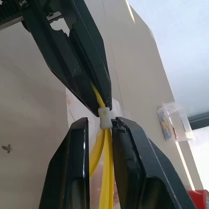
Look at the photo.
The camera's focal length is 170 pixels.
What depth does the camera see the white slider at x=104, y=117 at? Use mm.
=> That's 91 mm.
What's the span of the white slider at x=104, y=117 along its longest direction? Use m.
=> close to 0.011 m
